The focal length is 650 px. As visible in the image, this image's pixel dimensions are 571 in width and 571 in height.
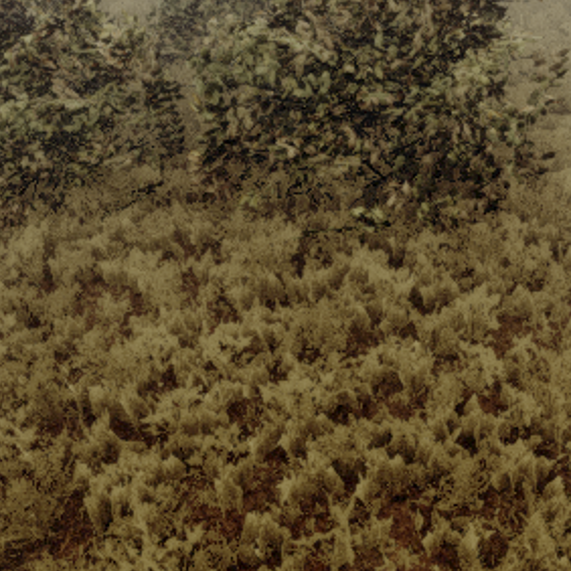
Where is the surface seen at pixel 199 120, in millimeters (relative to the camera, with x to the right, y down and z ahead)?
(-1245, -2472, 9657)

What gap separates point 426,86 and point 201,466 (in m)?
4.00

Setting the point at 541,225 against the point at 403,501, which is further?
the point at 541,225

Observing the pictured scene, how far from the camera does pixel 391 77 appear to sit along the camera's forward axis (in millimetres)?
6926

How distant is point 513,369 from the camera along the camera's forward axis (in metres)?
6.03

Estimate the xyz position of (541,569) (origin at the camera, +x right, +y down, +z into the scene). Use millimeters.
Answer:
(1783, 1923, 4631)

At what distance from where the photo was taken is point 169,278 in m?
7.28

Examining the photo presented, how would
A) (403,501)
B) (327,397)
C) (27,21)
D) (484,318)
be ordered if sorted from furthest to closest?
(27,21) > (484,318) > (327,397) > (403,501)

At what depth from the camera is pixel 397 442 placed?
18.0 feet

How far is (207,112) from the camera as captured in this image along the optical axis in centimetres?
681

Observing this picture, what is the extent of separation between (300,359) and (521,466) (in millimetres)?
2316

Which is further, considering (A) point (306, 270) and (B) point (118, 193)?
(B) point (118, 193)

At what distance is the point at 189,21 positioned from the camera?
35.2 ft

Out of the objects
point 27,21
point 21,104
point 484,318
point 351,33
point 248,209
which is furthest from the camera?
point 27,21

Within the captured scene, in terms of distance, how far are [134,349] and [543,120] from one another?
686cm

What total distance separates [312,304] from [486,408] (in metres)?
1.91

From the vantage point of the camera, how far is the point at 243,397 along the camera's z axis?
633 cm

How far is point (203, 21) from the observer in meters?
10.5

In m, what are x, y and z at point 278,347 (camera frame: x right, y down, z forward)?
(-0.03, 0.57, 6.76)

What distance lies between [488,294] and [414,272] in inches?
32.9

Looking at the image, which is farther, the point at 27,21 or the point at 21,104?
the point at 27,21

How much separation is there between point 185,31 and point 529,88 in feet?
18.8

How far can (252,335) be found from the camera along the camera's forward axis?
22.0 feet
